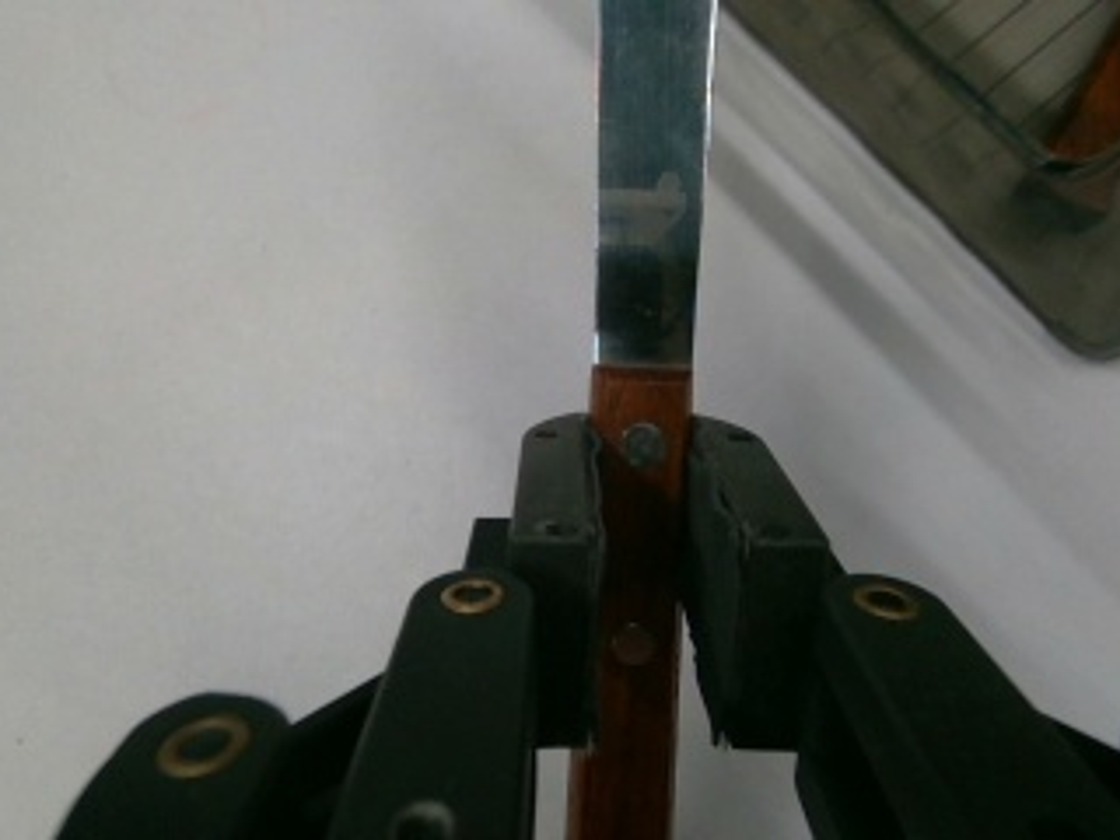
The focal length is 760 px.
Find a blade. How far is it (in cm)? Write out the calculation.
Location: (659, 96)
Opposite edges: (601, 183), (703, 184)
Apparent size = √((703 − 601)² + (184 − 183)²) = 102 px
True size ≈ 1.1 cm
Distance = focal length × true size ÷ apparent size = 760 × 1.1 ÷ 102 = 8.2 cm
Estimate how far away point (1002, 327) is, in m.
0.155
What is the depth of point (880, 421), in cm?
15.2
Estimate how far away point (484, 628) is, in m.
0.064
